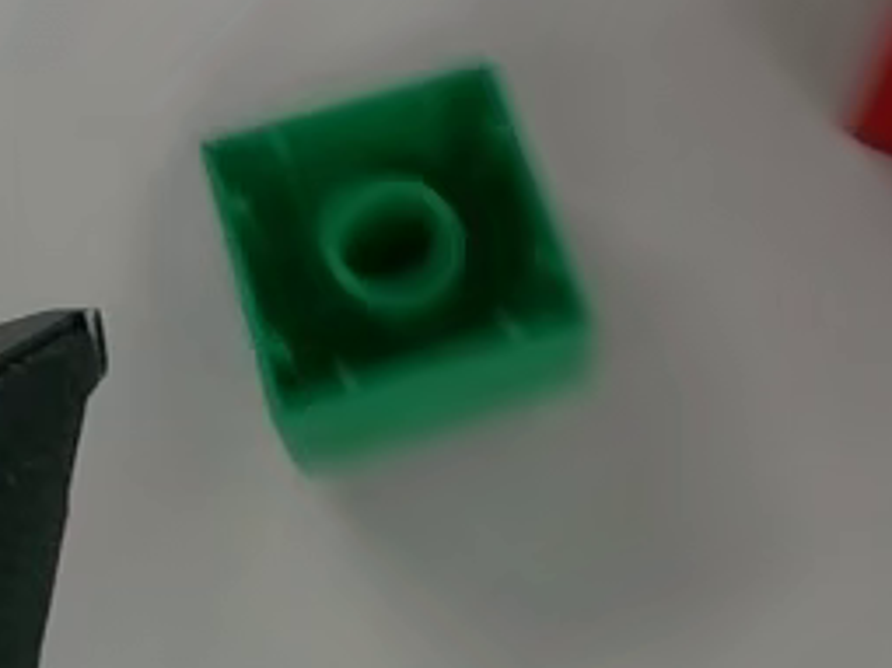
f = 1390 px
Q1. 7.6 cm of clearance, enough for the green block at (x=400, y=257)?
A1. Yes.

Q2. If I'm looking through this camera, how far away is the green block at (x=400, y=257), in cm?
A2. 15.0 cm.

